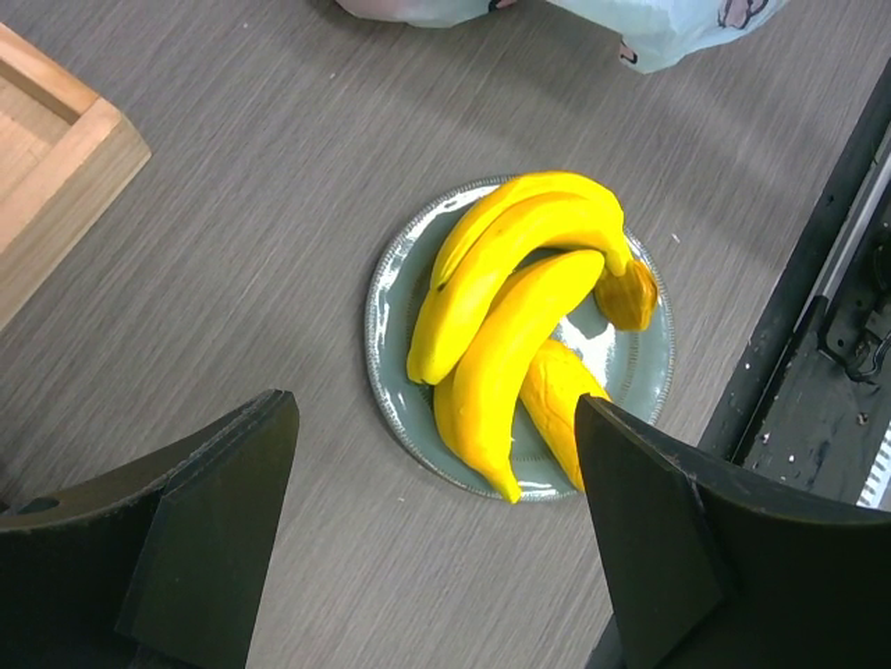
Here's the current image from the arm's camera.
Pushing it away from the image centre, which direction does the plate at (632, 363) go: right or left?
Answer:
Right
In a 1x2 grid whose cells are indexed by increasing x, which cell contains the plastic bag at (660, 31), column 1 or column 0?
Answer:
Column 1
